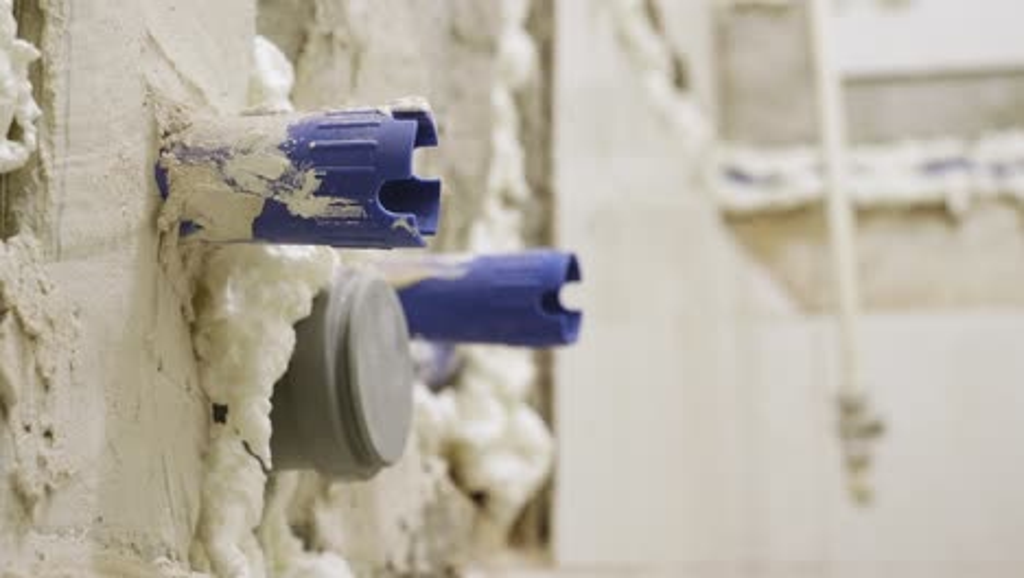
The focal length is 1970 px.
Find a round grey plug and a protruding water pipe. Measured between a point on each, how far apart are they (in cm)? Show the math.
Round grey plug: pixel (346, 384), depth ≈ 58.2 cm
Protruding water pipe: pixel (303, 178), depth ≈ 51.7 cm
Difference across the image ≈ 5.8 cm
Depth difference = 58.2 - 51.7 = 6.5 cm
Straight-line distance = √(difference across the image² + depth difference²) = √(5.8² + 6.5²) = 8.7 cm
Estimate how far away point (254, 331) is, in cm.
55.7
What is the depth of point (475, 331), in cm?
65.0
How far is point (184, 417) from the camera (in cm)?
55.0
